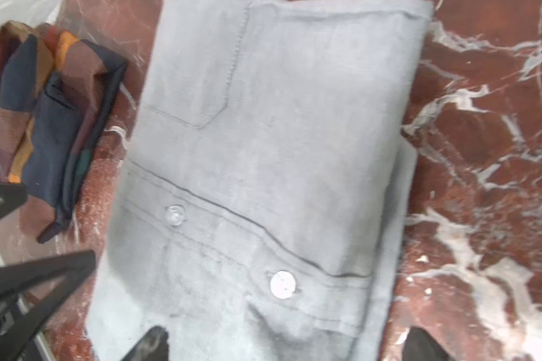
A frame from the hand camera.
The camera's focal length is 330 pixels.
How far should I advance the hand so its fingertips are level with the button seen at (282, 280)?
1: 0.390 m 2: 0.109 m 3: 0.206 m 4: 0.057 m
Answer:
4
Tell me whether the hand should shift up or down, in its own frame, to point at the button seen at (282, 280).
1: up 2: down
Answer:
2
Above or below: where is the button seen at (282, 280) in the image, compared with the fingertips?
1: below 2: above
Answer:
2
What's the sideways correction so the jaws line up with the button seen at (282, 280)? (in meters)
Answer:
0.002 m to the right
